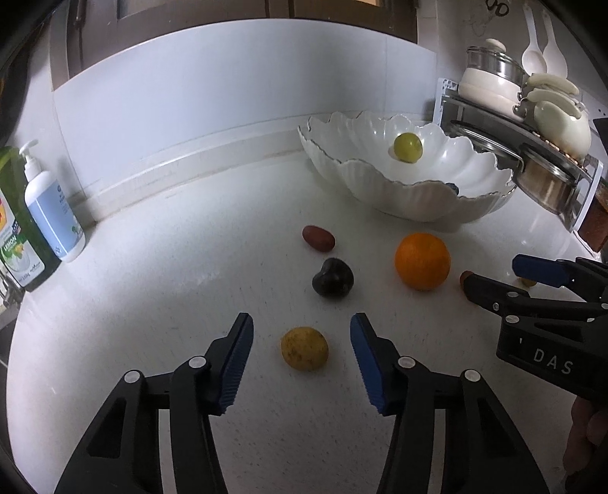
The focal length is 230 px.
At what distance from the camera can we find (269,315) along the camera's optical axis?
15.8 cm

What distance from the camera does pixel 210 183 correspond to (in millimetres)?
311

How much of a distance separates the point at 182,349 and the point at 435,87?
2.307 ft

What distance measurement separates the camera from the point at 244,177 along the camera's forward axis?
31.3 centimetres

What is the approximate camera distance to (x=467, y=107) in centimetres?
31.0

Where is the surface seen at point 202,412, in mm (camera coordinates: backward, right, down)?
(-53, -29, 45)

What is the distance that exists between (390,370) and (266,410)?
8.1cm

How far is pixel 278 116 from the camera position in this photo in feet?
1.097

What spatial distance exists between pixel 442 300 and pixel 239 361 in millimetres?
154

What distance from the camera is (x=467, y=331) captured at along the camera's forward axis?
134 millimetres

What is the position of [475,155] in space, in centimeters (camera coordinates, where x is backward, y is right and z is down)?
(-25.9, 26.7, -15.7)

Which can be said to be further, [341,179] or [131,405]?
[341,179]

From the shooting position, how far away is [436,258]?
0.478 feet

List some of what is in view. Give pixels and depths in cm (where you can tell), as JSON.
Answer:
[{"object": "soap pump bottle", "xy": [53, 205]}, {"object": "small yellow fruit", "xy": [304, 348], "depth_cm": 11.8}, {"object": "green lemon bottle", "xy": [17, 236]}, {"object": "dark plum", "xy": [333, 282], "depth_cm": 15.2}, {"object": "orange", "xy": [423, 260], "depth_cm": 14.7}, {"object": "red grape", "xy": [318, 238], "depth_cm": 19.4}]

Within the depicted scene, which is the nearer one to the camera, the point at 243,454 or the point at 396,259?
the point at 243,454

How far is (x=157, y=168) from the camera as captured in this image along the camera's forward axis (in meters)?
0.286

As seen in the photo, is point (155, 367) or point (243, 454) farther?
point (155, 367)

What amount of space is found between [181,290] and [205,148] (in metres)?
0.240
